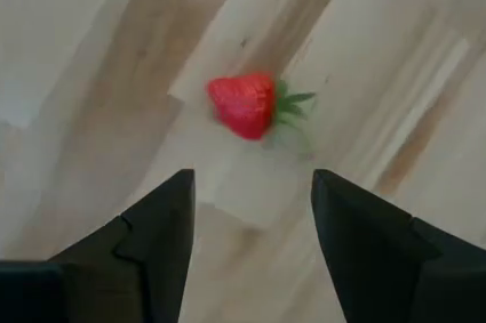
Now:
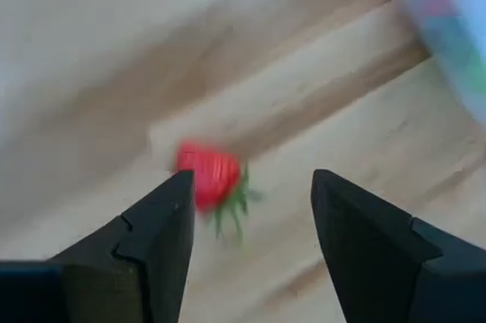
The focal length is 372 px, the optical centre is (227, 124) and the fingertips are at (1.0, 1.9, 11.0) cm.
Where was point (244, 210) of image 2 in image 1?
[299, 115]
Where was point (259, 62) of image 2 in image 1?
out of view
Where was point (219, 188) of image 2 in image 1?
[262, 106]
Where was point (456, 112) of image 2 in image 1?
out of view
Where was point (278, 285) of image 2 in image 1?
[379, 177]
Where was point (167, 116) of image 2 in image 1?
[182, 67]
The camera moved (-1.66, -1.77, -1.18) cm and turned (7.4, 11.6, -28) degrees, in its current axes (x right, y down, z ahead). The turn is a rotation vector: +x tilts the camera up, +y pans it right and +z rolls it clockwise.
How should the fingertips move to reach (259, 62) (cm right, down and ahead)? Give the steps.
In image 1: out of view, so can't triangulate
Depth ≈ 19.1 cm
Right of the camera = (x - centre x) · depth / focal length = (259 - 227) · 19.1 / 372 = 1.6 cm
Down from the camera = (y - centre y) · depth / focal length = (62 - 124) · 19.1 / 372 = -3.2 cm
Offset = (right, down, depth) - fingertips = (1.6, -3.2, 19.1) - (1.0, 1.9, 11.0) = (0.6, -5.1, 8.1) cm
Would closing now pinch that exact spot? no
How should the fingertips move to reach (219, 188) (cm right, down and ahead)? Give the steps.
In image 1: (262, 106)
Lens distortion: small
With the camera's turn undone = (262, 106) rotated by (-7.4, -11.6, 28) degrees = (182, 153)
Shift in x = 182 - 219 = -37 px
Pixels from centre = 182 - 227 = -45 px
Depth = (focal length · move right - pixels from centre · move ahead) / shift = (372 · (-1.66) - (-45) · (-1.18)) / (-37) = (-617.52 - 53.1) / (-37) = -670.62 / (-37) = 18.1 cm
Right of the camera = (x - centre x) · depth / focal length = (219 - 227) · 18.1 / 372 = -0.4 cm
Down from the camera = (y - centre y) · depth / focal length = (188 - 124) · 18.1 / 372 = 3.1 cm
Offset = (right, down, depth) - fingertips = (-0.4, 3.1, 18.1) - (1.0, 1.9, 11.0) = (-1.4, 1.2, 7.1) cm
Would closing now pinch that exact spot? no
